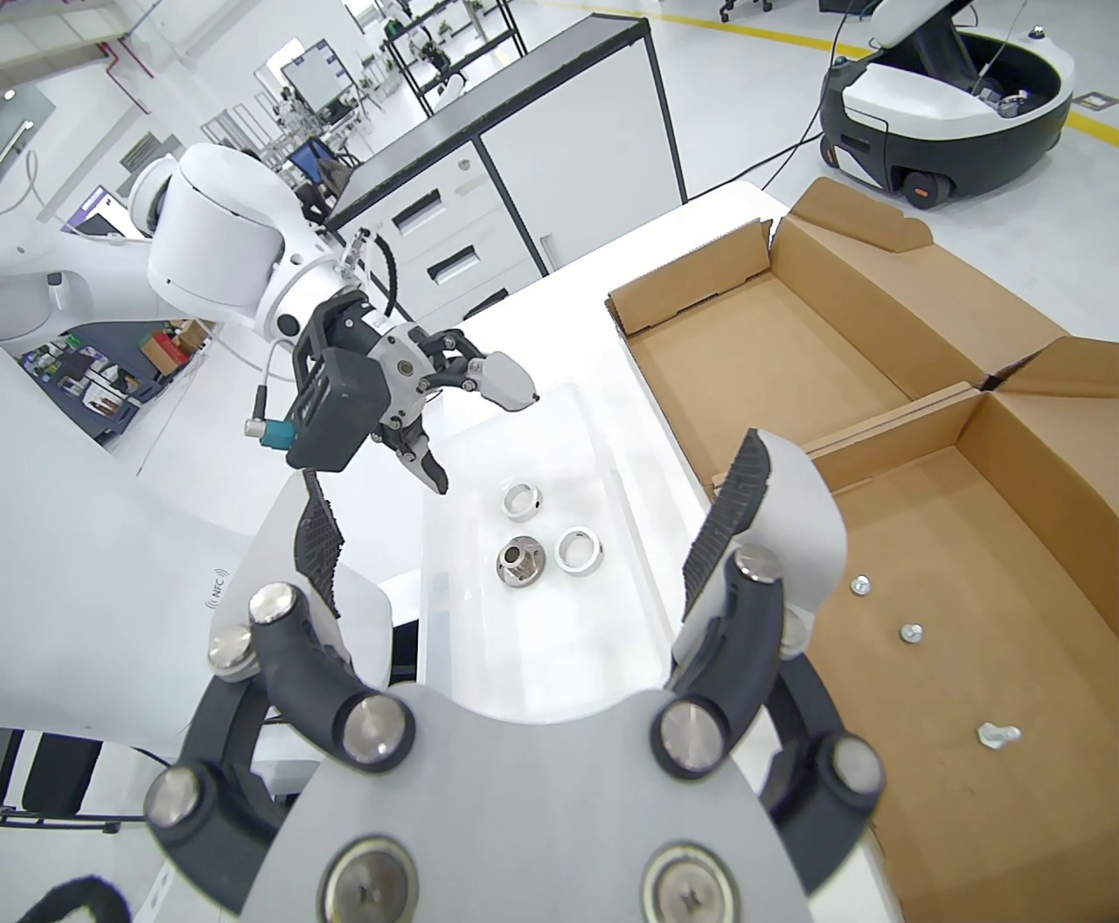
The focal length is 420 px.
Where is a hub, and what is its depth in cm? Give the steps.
Position in the image: (522, 559)
Edge pixels: (502, 580), (539, 543)
Size in the image = sqrt((539 - 502)^2 + (580 - 543)^2) = 52 px
Actual size ≈ 5.5 cm
Depth = focal length * actual size / size in the image = 420 * 5.5 / 52 = 44.4 cm
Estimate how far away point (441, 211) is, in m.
0.924
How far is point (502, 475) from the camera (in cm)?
54.7
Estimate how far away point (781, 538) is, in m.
0.077
